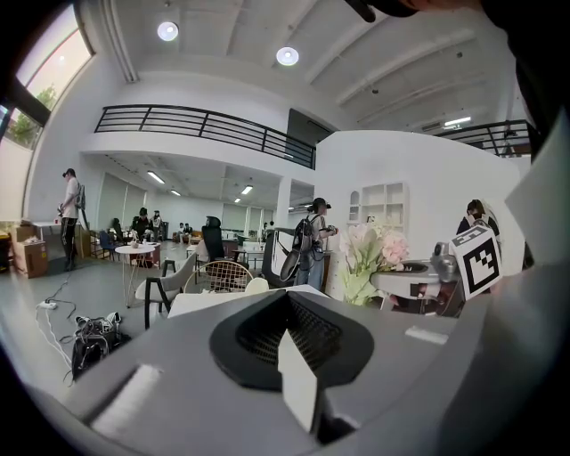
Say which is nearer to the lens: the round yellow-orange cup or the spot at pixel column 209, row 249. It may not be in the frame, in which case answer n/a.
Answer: n/a
